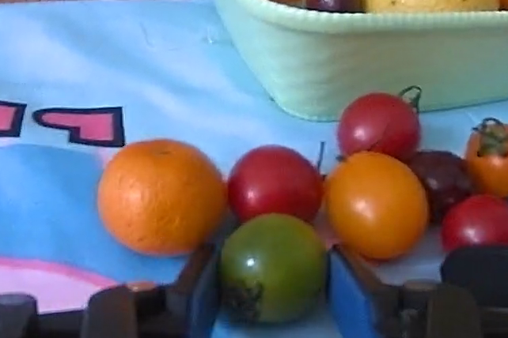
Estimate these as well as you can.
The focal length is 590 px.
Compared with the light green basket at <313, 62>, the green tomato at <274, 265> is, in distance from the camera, closer.
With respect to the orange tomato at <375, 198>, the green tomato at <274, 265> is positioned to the left in the frame.
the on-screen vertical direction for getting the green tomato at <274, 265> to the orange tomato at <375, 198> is up
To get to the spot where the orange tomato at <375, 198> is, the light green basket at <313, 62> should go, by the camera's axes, 0.016 meters to the right, 0.045 meters down and 0.047 meters back.
